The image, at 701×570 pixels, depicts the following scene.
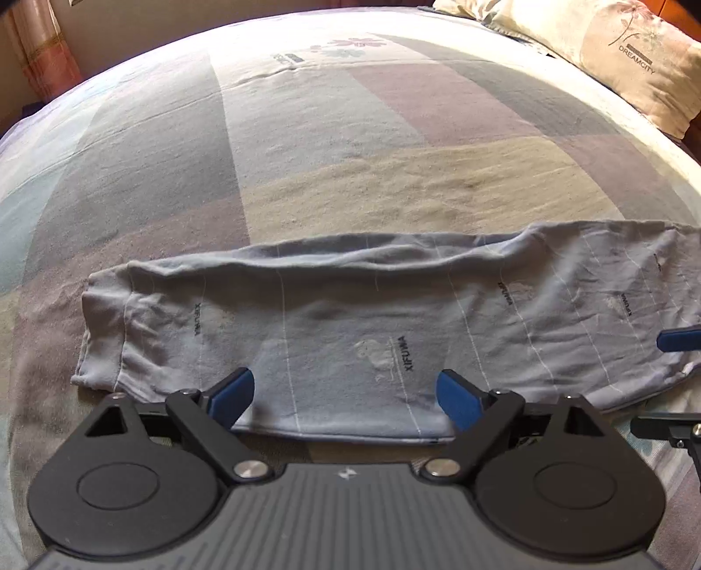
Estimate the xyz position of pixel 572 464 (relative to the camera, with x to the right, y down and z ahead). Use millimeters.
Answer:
(48, 36, 50)

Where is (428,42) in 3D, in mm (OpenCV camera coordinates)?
(168, -527, 510)

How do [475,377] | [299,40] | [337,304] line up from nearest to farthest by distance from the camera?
[475,377]
[337,304]
[299,40]

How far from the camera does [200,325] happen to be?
17.8cm

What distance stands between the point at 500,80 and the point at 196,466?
583mm

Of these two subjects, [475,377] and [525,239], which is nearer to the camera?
[475,377]

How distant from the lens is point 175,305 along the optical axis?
0.182 meters

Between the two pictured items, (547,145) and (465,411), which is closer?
(465,411)

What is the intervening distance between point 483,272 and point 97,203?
346 mm

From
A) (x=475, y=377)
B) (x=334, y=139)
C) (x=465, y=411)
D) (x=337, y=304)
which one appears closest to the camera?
(x=465, y=411)

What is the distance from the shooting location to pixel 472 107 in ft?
1.078

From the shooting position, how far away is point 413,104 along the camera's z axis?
32.2 cm

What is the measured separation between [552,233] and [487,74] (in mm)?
370

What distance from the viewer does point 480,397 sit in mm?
109

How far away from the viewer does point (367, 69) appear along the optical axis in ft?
1.261

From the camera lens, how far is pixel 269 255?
0.202m

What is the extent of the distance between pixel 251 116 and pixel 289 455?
1.062ft

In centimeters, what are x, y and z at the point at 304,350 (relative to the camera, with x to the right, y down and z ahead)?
(-2.3, 2.9, 17.1)

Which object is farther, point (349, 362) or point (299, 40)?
point (299, 40)

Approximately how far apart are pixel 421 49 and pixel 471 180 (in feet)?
1.394

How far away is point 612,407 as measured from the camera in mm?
149

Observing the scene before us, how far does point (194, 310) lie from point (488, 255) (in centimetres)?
19.4

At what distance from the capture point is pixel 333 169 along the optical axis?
9.82 inches
